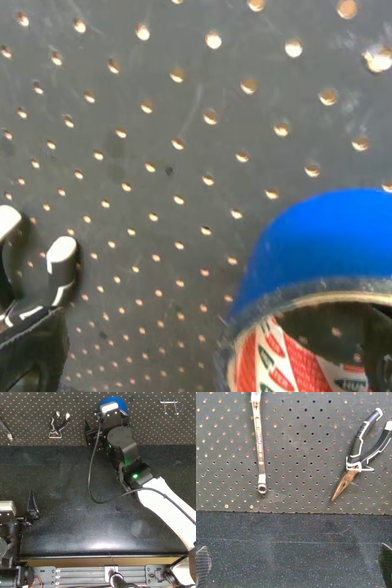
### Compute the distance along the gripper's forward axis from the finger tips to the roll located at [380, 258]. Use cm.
~0.8cm.

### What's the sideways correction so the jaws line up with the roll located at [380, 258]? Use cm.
Right by 4.6cm.

